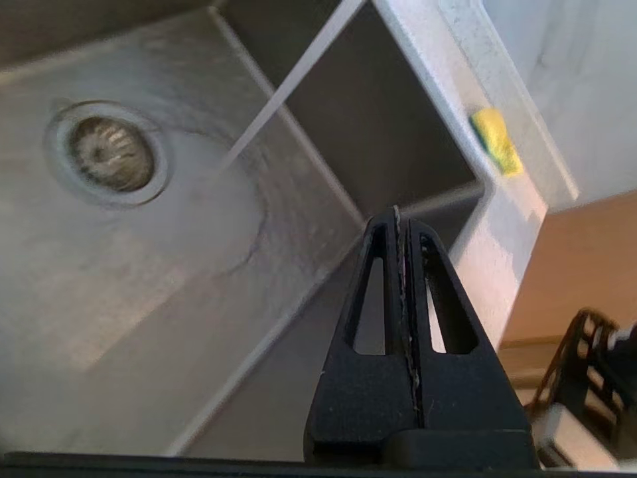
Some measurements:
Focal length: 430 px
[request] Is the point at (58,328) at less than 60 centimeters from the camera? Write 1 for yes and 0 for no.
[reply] 1
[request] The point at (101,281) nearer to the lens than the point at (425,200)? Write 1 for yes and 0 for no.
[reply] 1
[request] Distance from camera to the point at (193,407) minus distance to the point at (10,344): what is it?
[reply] 6.9 centimeters
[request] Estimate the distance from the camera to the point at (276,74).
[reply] 61.0 centimeters
